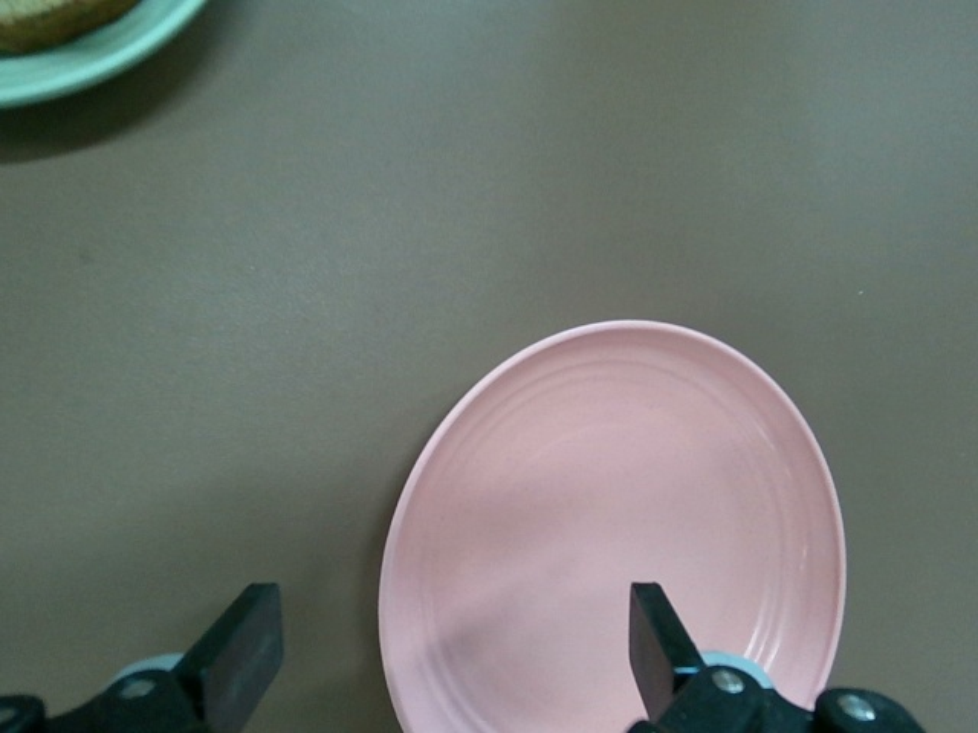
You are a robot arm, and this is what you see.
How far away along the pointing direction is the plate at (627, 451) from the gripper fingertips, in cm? 8.8 cm
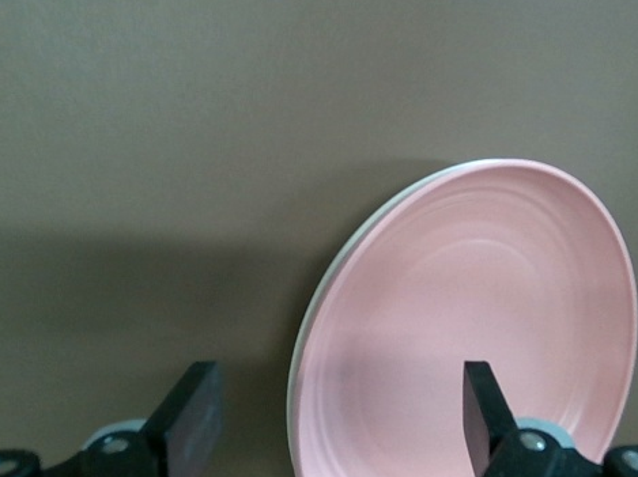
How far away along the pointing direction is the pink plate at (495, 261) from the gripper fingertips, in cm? 10.3 cm
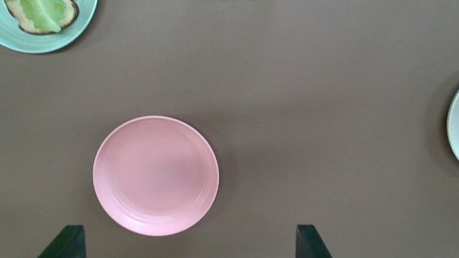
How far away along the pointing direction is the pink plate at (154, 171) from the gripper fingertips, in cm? 41.7 cm
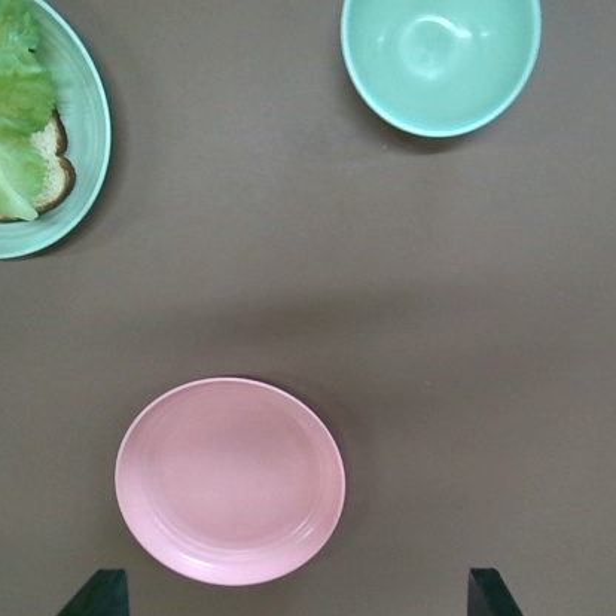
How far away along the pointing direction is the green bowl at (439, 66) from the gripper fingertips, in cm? 29.1 cm
